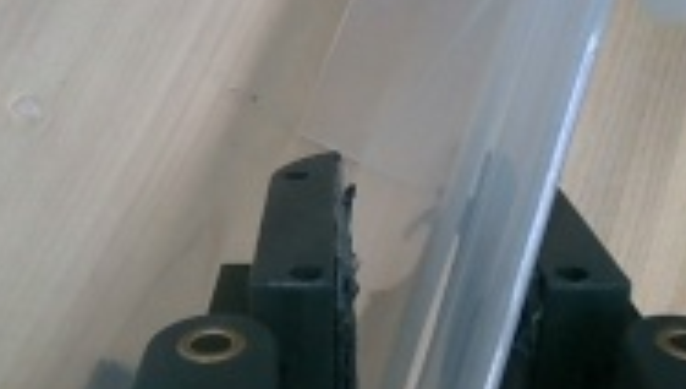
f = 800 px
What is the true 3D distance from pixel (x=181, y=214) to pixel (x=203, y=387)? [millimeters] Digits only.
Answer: 101
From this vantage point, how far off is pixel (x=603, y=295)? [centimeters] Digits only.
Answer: 8.1
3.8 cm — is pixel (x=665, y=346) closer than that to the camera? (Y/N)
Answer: N
